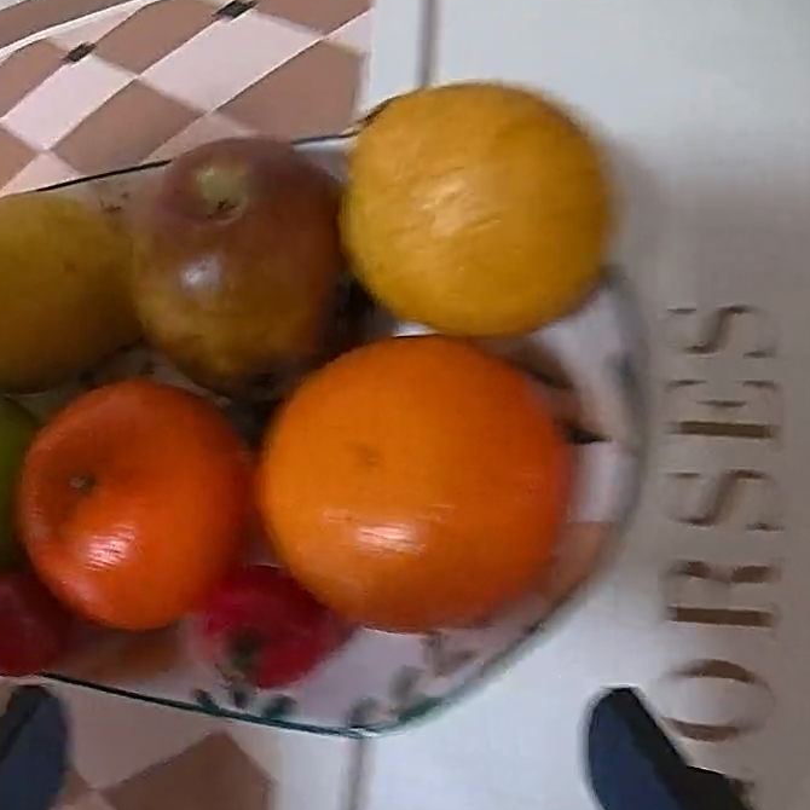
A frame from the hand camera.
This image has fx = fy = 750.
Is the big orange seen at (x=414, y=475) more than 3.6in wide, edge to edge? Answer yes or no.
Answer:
no
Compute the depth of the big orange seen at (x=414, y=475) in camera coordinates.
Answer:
Around 14.0cm.
